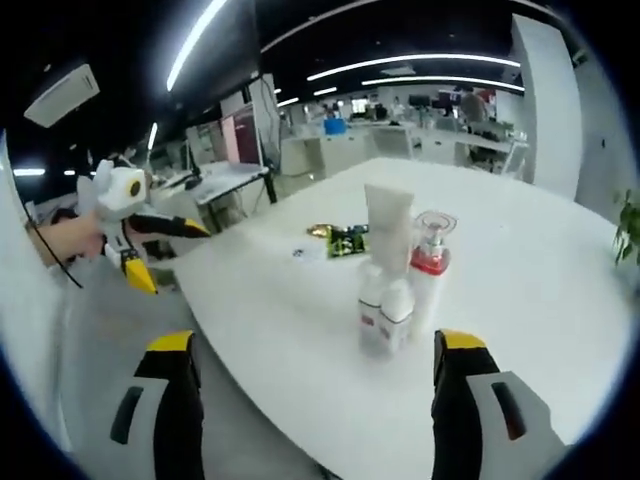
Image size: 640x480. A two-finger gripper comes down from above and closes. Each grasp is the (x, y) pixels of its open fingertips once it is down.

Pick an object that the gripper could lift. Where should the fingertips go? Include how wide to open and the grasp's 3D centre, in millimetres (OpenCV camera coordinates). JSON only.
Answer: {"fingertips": [[347, 286], [423, 311]], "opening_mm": 88, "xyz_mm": [70, 60, 206]}

